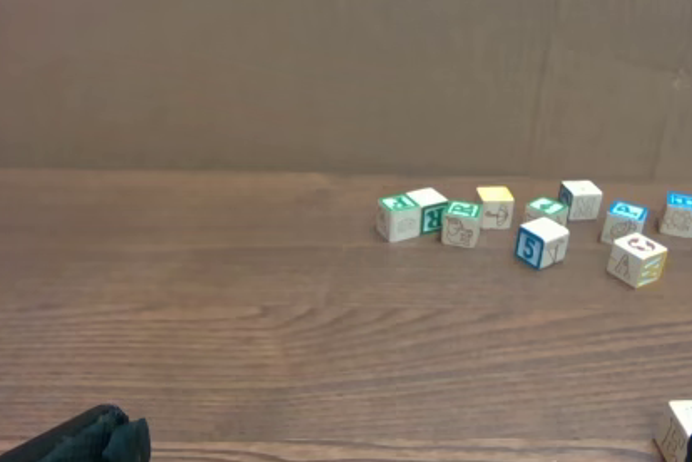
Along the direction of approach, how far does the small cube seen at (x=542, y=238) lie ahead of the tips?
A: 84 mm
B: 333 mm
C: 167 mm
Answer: B
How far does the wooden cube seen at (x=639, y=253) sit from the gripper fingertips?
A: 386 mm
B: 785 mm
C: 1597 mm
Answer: A
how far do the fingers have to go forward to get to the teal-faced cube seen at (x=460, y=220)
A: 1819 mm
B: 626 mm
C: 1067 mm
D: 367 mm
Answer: D
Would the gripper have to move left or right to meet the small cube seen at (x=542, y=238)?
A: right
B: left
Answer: A
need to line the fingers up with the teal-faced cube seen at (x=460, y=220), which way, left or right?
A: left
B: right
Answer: B
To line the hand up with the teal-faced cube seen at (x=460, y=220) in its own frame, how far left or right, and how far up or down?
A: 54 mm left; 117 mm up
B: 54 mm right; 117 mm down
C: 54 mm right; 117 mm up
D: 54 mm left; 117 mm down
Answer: B
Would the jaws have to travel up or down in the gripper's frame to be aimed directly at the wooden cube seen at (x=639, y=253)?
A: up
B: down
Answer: B
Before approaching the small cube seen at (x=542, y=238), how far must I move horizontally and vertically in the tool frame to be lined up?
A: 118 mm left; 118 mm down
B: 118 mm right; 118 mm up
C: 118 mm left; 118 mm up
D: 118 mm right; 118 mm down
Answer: D
